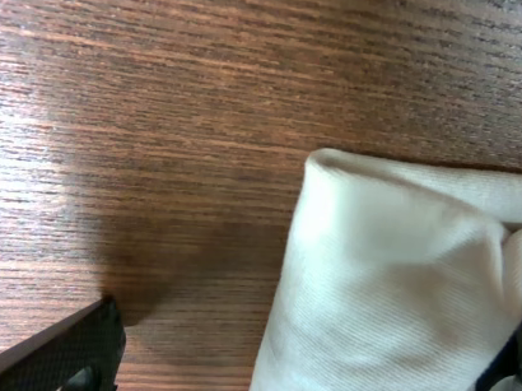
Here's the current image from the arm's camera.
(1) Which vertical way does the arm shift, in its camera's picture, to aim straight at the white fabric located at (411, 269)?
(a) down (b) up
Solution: (b) up
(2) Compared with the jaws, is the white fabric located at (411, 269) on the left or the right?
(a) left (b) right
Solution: (b) right
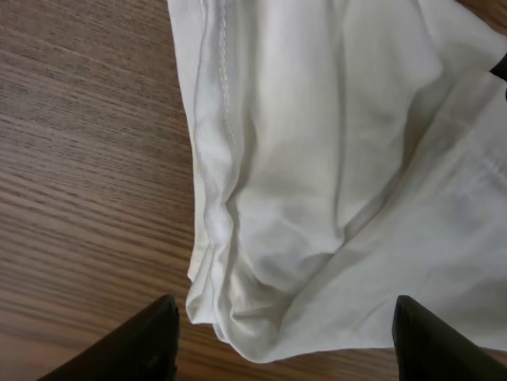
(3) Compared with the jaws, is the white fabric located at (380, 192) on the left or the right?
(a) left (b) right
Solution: (b) right
